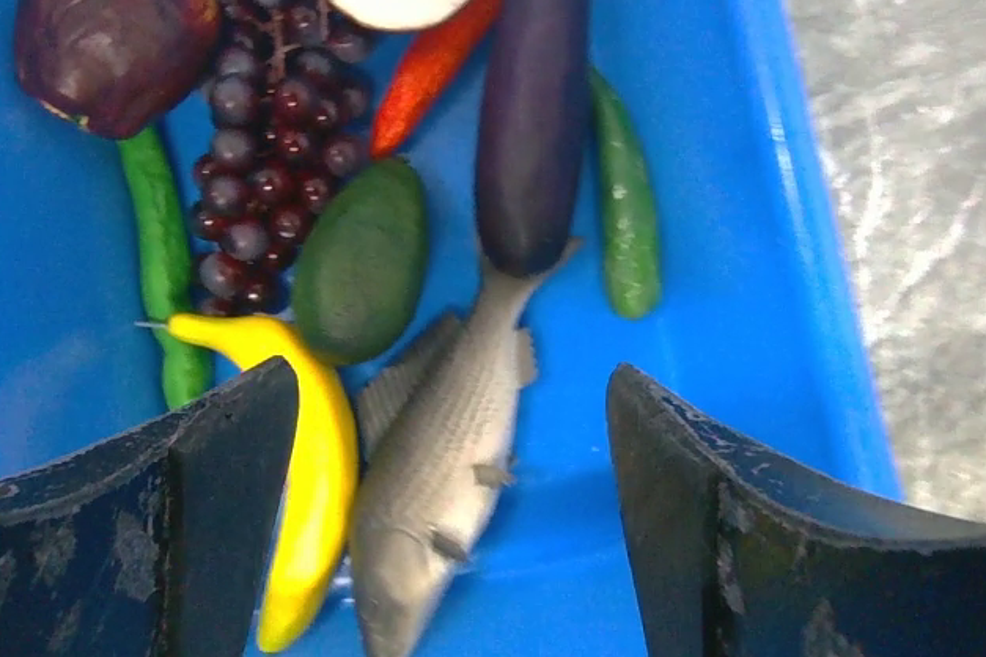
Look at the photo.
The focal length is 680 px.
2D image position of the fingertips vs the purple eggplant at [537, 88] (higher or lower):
lower
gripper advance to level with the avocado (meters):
0.10
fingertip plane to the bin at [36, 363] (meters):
0.06
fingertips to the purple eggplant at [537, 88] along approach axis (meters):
0.17
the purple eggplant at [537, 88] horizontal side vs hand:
right
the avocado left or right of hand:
left
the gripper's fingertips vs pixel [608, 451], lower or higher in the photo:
higher
